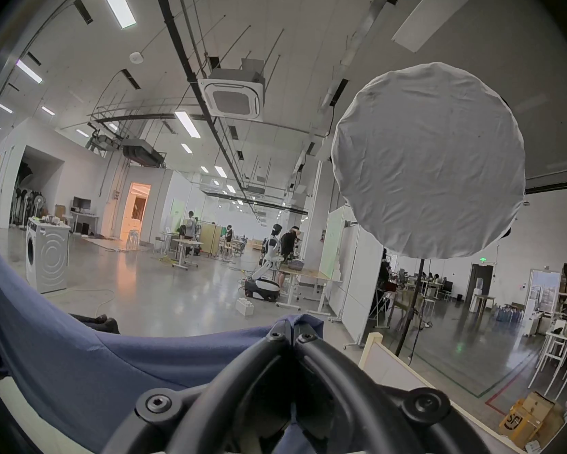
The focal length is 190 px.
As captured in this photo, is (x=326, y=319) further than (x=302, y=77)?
No

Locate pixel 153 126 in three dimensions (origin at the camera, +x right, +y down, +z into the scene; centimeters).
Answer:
(-461.4, -360.1, 532.4)

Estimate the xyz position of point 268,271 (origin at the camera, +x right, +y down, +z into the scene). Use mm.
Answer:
(-328, 921, 3991)

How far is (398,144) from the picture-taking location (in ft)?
1.939

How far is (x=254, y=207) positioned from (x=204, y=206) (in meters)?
1.968

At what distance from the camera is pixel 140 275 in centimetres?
323.2

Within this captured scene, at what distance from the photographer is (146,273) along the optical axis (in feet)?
11.428

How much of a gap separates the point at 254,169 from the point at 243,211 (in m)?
1.801

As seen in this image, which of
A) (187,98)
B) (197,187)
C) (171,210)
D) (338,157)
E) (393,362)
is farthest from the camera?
(197,187)

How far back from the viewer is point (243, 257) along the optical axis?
21.879 feet

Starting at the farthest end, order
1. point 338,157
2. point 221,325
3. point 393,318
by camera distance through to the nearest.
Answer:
point 393,318, point 221,325, point 338,157

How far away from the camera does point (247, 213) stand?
288.01 inches

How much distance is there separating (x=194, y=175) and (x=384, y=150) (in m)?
7.907

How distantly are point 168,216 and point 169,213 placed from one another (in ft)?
0.347

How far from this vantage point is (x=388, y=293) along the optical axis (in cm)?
311.2

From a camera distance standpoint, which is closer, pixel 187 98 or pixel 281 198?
pixel 187 98

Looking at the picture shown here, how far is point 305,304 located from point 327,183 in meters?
3.723

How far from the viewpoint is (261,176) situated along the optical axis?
7.688m

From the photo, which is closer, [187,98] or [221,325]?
[221,325]

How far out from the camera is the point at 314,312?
340.6cm

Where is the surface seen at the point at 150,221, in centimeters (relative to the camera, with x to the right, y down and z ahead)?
(-469.6, -26.9, 583.7)

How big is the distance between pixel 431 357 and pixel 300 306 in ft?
8.728

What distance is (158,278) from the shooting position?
3.415m
